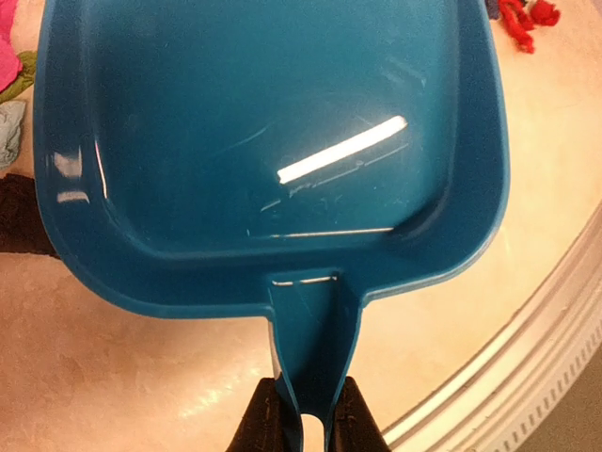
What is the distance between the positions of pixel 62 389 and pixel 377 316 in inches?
7.79

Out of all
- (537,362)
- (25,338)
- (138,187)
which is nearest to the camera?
(138,187)

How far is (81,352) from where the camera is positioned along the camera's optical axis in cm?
15.2

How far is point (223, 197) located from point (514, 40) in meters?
0.293

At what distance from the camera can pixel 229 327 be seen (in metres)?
0.170

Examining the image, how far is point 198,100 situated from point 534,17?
1.112ft

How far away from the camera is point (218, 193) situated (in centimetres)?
9.7

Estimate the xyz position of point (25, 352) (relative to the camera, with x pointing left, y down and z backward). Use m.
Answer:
(0.168, 0.077, -0.143)

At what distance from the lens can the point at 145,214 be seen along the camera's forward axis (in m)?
0.092

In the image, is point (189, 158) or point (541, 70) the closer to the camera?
point (189, 158)

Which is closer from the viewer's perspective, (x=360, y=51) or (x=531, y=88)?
(x=360, y=51)

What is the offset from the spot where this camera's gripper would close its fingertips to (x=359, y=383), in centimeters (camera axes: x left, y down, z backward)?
(-3.4, 4.4, -8.9)

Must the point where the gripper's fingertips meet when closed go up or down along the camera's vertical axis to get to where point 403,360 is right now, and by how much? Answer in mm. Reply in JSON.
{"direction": "down", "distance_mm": 32}

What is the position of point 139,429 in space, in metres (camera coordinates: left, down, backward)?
(0.097, 0.121, -0.156)

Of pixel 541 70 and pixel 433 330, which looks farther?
pixel 541 70

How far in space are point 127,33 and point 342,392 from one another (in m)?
0.127

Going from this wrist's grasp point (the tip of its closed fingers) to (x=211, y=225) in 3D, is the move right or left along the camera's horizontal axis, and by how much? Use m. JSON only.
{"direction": "left", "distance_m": 0.028}

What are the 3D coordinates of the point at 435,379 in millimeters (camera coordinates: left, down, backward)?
(-90, 102, -194)

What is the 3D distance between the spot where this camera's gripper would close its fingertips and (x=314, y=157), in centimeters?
7.2

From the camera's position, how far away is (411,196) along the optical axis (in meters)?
0.105

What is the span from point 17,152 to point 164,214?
0.145 m

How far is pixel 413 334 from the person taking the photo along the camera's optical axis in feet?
0.626

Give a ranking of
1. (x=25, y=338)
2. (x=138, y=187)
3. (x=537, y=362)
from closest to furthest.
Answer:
(x=138, y=187) < (x=25, y=338) < (x=537, y=362)

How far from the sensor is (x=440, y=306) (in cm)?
19.5

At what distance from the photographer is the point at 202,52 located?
0.298 feet

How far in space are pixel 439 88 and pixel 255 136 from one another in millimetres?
65

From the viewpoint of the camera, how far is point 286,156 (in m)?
0.099
